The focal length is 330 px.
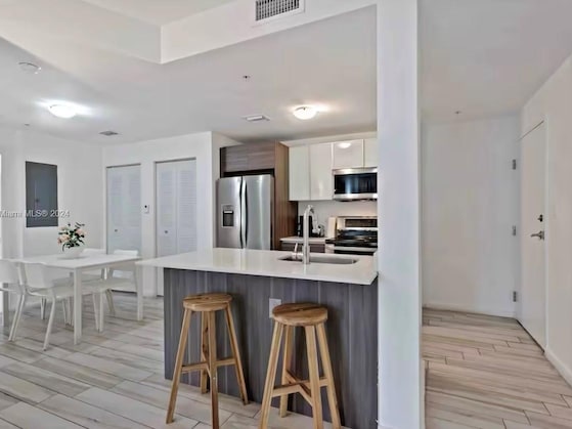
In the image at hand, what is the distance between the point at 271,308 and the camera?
210cm

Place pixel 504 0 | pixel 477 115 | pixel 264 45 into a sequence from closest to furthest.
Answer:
1. pixel 504 0
2. pixel 264 45
3. pixel 477 115

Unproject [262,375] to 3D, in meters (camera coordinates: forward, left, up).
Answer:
(2.10, 0.15, -1.02)

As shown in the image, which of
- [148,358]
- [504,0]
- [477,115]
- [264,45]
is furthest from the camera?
[477,115]

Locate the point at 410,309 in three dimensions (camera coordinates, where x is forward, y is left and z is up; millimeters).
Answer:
(1665, -612, -469)

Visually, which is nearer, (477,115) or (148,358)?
(148,358)

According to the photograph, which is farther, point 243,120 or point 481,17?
point 243,120

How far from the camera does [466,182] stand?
403cm

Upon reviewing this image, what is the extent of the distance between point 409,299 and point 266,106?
2.44 meters

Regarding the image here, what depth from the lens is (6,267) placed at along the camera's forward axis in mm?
3180

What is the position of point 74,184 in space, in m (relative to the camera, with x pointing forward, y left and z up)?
(4.80, 3.17, 0.44)

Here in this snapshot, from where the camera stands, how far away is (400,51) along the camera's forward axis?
167cm

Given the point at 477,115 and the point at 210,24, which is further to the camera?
the point at 477,115

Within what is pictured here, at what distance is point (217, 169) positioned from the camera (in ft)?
15.0

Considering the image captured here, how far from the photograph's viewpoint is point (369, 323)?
1835mm

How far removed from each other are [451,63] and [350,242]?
7.26 ft

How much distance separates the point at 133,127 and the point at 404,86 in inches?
141

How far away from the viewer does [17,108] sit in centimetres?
322

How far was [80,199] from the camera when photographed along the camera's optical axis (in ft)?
16.1

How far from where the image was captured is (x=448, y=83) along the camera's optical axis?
2848 millimetres

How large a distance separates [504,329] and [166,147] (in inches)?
185

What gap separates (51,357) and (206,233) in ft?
7.28

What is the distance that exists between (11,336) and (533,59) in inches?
195
